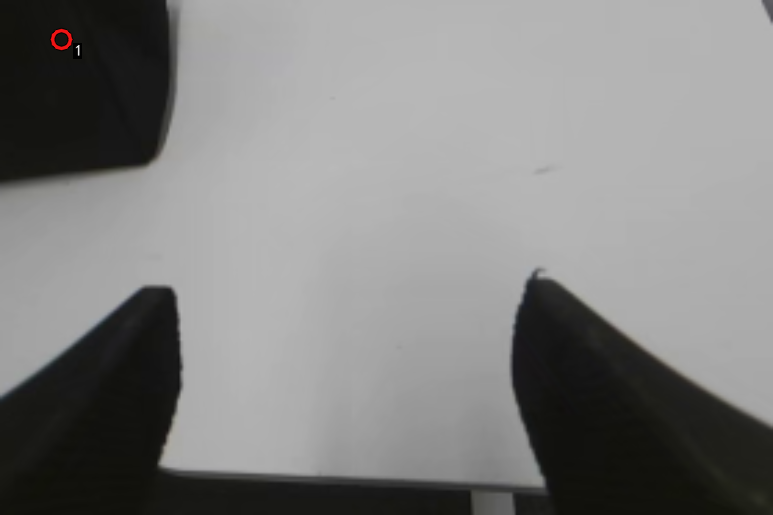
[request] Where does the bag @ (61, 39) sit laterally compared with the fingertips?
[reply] Left: 14.3 centimeters.
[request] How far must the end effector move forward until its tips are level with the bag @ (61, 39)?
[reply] About 24.4 centimeters.
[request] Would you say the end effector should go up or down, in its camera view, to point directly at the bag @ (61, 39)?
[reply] Up.
